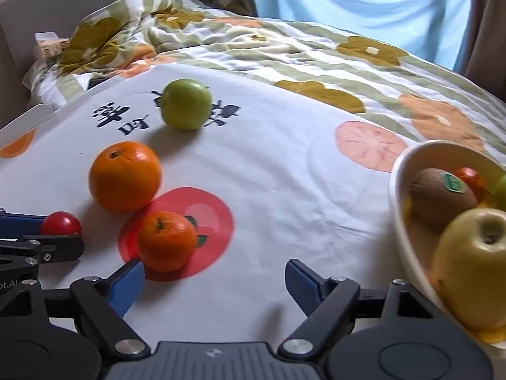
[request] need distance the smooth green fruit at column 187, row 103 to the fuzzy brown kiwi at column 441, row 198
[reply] The distance is about 0.225 meters.
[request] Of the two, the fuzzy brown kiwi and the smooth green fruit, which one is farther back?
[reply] The smooth green fruit, by depth.
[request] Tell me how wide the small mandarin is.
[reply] I'd put it at 0.037 meters.
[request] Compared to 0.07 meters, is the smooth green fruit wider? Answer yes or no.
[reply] No.
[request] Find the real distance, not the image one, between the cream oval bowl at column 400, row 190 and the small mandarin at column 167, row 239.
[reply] That's roughly 0.162 meters.
